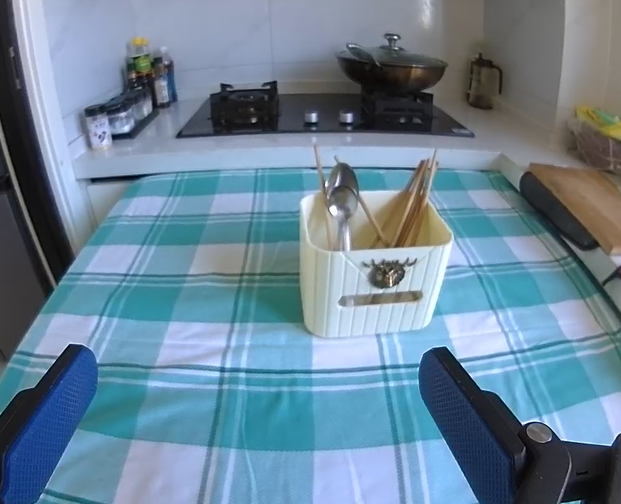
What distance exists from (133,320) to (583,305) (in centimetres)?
64.4

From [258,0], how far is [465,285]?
3.618 ft

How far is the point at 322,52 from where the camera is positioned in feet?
3.91

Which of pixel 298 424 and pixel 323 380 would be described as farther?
pixel 323 380

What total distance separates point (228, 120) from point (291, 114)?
0.570 ft

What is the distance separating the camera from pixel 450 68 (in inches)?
48.35

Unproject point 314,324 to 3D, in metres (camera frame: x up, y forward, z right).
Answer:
(-0.083, 0.436, 0.006)

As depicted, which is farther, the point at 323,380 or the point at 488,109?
the point at 488,109

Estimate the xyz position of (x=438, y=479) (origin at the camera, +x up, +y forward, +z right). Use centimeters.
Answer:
(-20.6, 29.6, 12.4)

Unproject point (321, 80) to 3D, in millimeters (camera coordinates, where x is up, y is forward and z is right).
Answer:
(593, 1247, 52)

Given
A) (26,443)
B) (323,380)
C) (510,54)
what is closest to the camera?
(26,443)

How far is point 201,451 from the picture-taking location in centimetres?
31.6

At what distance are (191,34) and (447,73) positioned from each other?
914mm

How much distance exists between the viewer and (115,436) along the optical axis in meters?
0.32

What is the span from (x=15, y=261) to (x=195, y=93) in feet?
2.72

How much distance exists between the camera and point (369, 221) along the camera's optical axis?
18.87 inches

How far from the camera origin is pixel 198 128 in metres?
0.91

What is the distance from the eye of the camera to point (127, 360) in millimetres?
396

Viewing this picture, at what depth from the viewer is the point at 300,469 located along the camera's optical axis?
31.0 centimetres

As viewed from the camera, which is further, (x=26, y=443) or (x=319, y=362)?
(x=319, y=362)

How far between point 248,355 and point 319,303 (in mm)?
100

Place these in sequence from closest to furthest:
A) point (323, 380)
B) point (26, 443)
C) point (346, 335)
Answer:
point (26, 443) → point (323, 380) → point (346, 335)

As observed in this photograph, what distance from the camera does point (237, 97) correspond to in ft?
3.26
